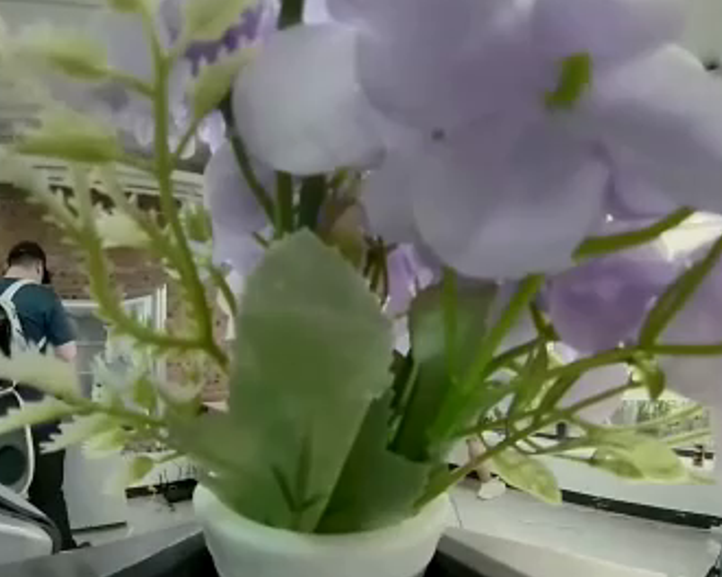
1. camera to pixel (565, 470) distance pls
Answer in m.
1.97 m
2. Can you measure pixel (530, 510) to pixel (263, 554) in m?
2.58 m
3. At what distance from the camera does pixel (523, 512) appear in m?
1.80 m
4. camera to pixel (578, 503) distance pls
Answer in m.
1.80 m
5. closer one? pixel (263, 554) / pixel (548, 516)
Pixel (263, 554)
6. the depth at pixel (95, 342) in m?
1.87 m
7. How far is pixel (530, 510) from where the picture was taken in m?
1.82 m
